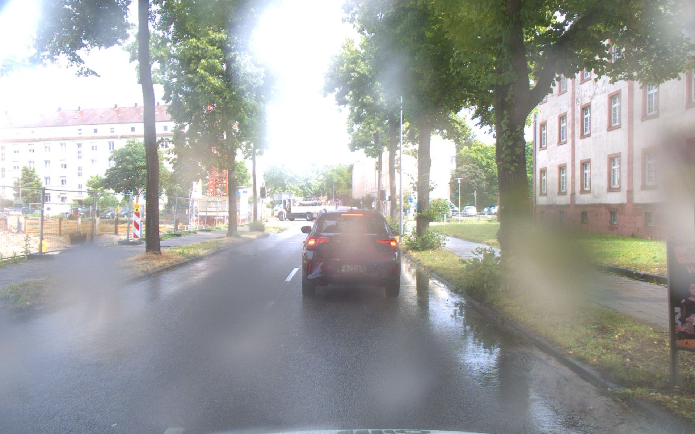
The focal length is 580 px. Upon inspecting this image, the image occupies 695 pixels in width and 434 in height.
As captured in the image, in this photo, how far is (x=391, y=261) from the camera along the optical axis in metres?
9.91

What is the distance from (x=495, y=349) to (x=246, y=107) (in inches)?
832

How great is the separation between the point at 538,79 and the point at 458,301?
4073 mm

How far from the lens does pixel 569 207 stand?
39.0 metres

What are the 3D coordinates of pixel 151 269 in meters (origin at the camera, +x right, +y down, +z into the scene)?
(-5.07, 1.35, 14.72)

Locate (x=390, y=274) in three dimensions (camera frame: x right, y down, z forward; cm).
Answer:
(63, 98, 983)

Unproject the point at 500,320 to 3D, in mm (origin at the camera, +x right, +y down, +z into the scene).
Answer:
(2121, 1470, 8389)

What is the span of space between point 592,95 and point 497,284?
97.3ft

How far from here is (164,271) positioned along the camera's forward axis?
15.4 metres

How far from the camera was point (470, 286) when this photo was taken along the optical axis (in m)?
9.83

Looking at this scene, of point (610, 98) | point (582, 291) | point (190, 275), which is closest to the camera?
point (582, 291)

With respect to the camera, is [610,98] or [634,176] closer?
[634,176]

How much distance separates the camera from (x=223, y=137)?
27954 mm

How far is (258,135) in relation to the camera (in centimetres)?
3147

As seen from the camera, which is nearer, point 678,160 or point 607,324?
point 607,324

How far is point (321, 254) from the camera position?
979 centimetres

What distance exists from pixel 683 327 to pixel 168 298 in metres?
8.24

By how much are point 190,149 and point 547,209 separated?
88.4ft

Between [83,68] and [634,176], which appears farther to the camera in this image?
[634,176]

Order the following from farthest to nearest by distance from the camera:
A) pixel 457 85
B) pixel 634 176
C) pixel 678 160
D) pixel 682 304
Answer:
pixel 634 176 → pixel 678 160 → pixel 457 85 → pixel 682 304

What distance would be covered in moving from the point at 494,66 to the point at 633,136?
23647mm

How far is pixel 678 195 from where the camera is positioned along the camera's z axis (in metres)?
26.6

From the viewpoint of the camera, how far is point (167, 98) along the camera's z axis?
28.6 meters
